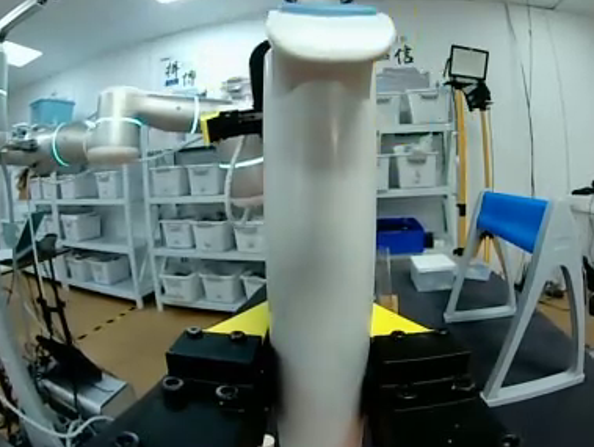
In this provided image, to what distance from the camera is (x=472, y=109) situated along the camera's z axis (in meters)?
2.067

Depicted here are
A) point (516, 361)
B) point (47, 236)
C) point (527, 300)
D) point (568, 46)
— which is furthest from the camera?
point (568, 46)

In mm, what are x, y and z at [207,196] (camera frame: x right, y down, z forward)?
(-663, -187, 2386)

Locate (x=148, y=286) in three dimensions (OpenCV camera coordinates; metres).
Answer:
(-1.372, 0.606, 2.808)

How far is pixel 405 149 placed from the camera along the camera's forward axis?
199.6cm

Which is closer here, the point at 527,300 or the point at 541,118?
the point at 527,300

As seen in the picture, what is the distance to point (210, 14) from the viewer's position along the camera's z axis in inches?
101.77

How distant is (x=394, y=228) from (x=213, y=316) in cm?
157.0

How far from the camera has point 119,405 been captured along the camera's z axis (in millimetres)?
974

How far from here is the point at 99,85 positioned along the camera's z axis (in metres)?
3.112

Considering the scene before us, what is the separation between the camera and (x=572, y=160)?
2182 millimetres

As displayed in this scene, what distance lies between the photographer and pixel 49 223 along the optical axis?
9.796ft

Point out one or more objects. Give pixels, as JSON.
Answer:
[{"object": "pipette", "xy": [323, 258]}]

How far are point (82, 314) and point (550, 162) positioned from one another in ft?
14.182

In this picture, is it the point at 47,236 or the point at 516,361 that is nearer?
the point at 516,361

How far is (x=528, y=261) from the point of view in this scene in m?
2.366

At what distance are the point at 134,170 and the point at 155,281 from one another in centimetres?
98.8

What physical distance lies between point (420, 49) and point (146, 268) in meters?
3.127
